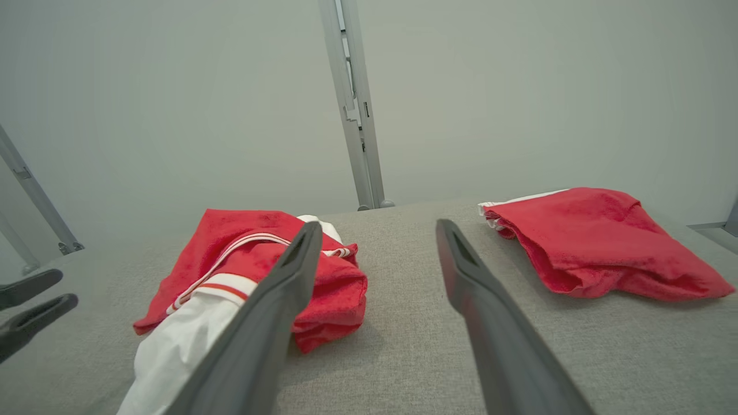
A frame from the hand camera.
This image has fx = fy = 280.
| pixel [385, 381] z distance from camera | 212 mm |
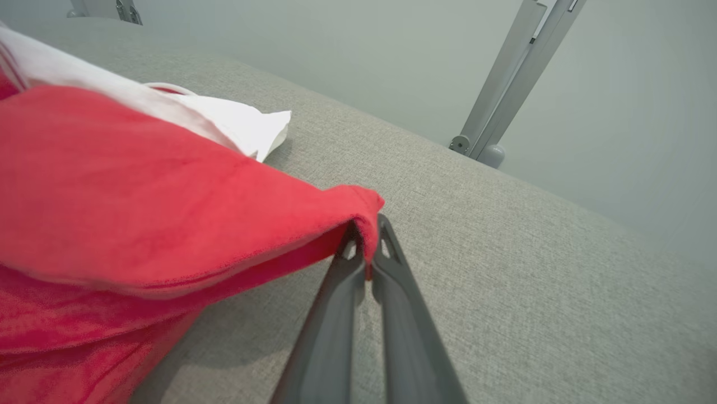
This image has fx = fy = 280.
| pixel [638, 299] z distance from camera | 184 mm |
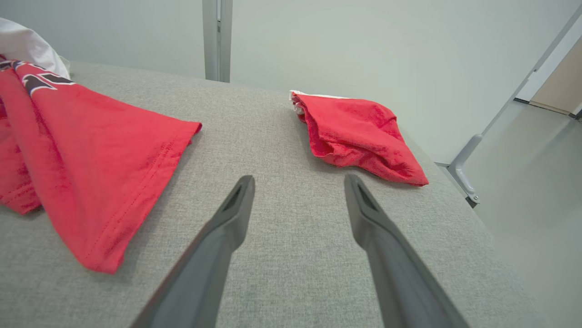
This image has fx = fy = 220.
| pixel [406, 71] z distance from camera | 710 mm |
